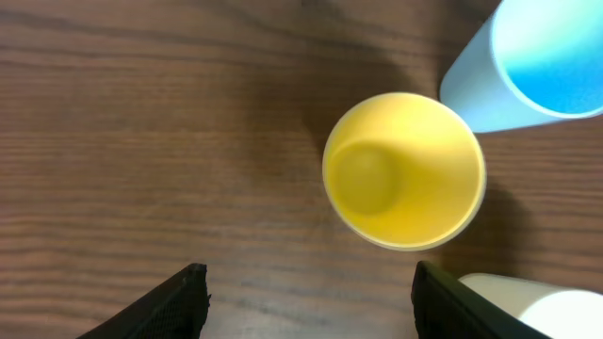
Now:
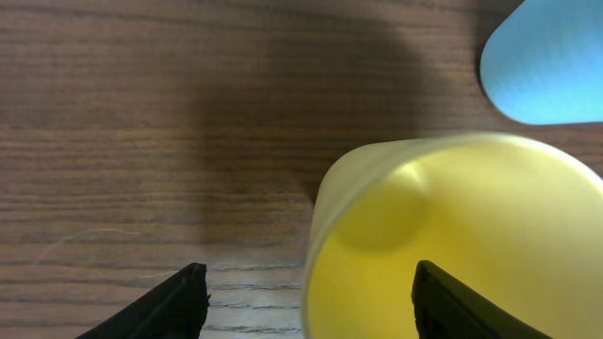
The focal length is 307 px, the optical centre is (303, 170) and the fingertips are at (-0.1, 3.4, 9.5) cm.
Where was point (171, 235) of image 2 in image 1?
[232, 202]
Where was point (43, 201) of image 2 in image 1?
[150, 177]
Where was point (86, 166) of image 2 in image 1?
[177, 155]
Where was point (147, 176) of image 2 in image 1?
[216, 162]
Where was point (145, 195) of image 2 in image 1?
[214, 175]
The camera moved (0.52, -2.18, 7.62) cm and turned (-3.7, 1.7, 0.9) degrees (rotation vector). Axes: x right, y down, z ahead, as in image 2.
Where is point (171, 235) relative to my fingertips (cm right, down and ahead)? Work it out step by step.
Same point in image 1: (232, 202)
Lens distortion: small
Without the rotation = (232, 202) rotated by (3.7, -1.7, -0.9) degrees = (223, 183)
Disparity in x = 223 - 171 = 52 px
Pixels from centre = 223 - 303 = -80 px
Depth = (focal length * move right - pixels from centre * move ahead) / disparity = (307 * 0.52 - (-80) * 7.62) / 52 = (159.64 - (-609.6)) / 52 = 769.24 / 52 = 14.8 cm
Right of the camera = (x - centre x) * depth / focal length = (171 - 303) * 14.8 / 307 = -6.4 cm
Down from the camera = (y - centre y) * depth / focal length = (235 - 170) * 14.8 / 307 = 3.1 cm
From the fingertips = (right, down, depth) - fingertips = (-6.4, 3.1, 14.8) - (-0.1, 3.4, 9.5) = (-6.3, -0.3, 5.3) cm
Between the fingers? no
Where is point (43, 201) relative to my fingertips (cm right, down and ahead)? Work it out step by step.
Same point in image 1: (150, 177)
Lens distortion: small
Without the rotation = (150, 177) rotated by (3.7, -1.7, -0.9) degrees = (138, 160)
Disparity in x = 138 - 43 = 95 px
Pixels from centre = 138 - 303 = -165 px
Depth = (focal length * move right - pixels from centre * move ahead) / disparity = (307 * 0.52 - (-165) * 7.62) / 95 = (159.64 - (-1257.3)) / 95 = 1416.94 / 95 = 14.9 cm
Right of the camera ~ -12.8 cm
Down from the camera ~ 1.5 cm
From the fingertips = (right, down, depth) - fingertips = (-12.8, 1.5, 14.9) - (-0.1, 3.4, 9.5) = (-12.7, -1.9, 5.4) cm
Between the fingers? no
